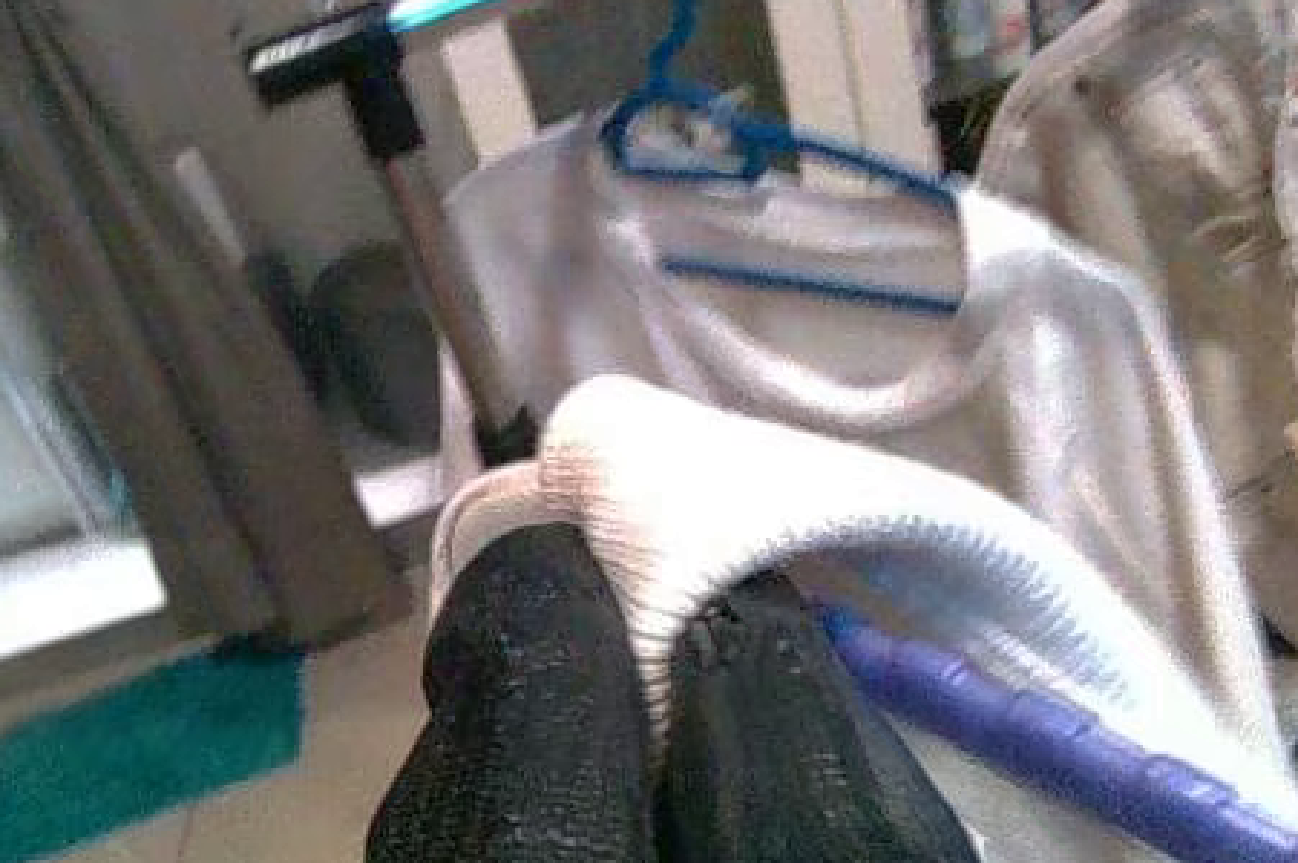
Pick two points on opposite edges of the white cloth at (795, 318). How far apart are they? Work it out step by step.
Actual size ≈ 32.6 cm
Opposite edges: (473, 176), (1215, 503)
Apparent size = √((1215 - 473)² + (503 - 176)²) = 811 px
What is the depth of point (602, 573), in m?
0.083
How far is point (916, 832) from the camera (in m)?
0.064
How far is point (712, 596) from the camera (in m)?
0.079
